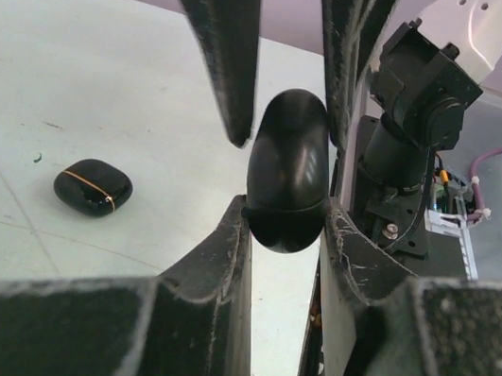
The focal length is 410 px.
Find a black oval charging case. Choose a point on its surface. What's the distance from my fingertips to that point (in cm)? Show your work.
Where the fingertips would meet: pixel (293, 204), depth ≈ 14.9 cm
Black oval charging case: pixel (93, 188), depth ≈ 30.6 cm
Ahead = object depth - fingertip depth = 30.6 - 14.9 = 15.7 cm
Right of the fingertips ≈ -15.4 cm
Down from the fingertips ≈ 0.7 cm
Distance = sqrt(ahead^2 + right^2 + down^2) = sqrt(15.7^2 + (-15.4)^2 + 0.7^2) = 22.0 cm
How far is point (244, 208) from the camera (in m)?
0.127
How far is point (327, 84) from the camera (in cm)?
13.9
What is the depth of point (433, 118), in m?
0.316
